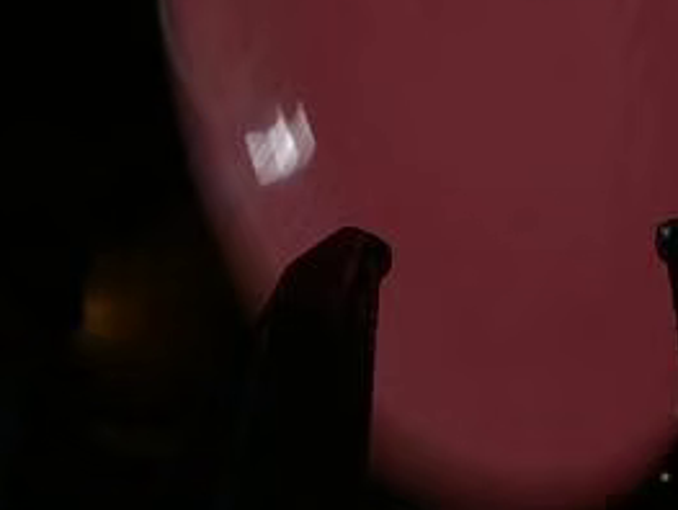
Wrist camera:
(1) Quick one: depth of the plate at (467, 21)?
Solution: around 251 mm
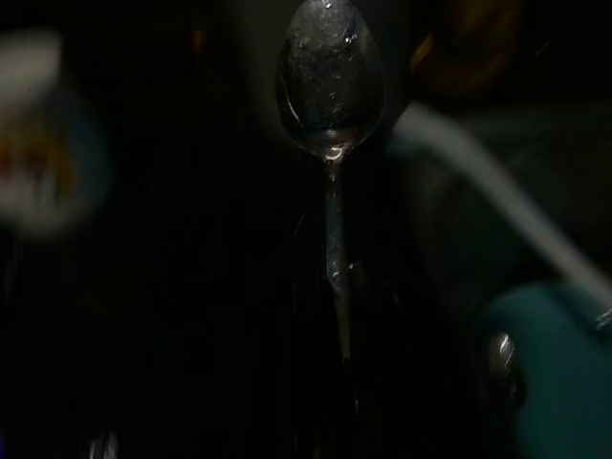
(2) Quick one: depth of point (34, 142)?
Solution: around 211 mm
